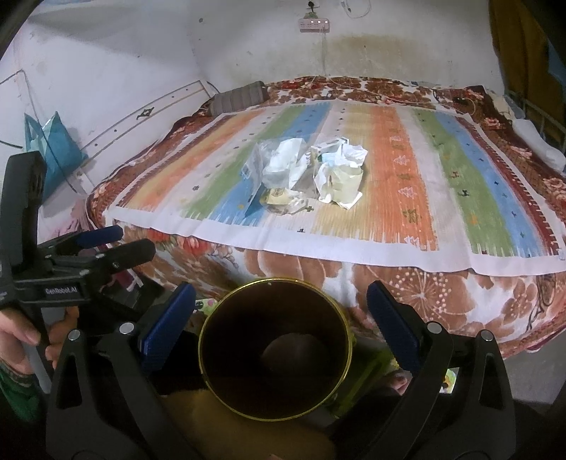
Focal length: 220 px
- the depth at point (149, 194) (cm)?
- 60.1 centimeters, roughly.
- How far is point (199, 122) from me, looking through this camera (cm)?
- 112.3 centimeters.
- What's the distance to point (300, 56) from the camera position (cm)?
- I'd estimate 106.4 centimeters.
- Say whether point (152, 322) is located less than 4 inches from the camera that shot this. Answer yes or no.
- Yes.
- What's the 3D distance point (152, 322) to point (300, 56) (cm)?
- approx 148.3 centimeters
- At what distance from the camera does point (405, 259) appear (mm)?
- 286 millimeters.
